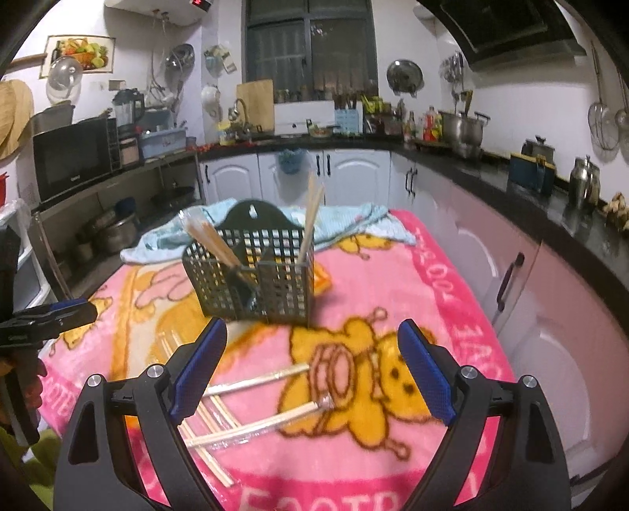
* **viewer distance to the spot at (376, 79) (cm):** 150.4
* **viewer distance to the spot at (157, 274) (cm):** 45.6
* **viewer distance to the spot at (364, 253) (cm):** 49.8
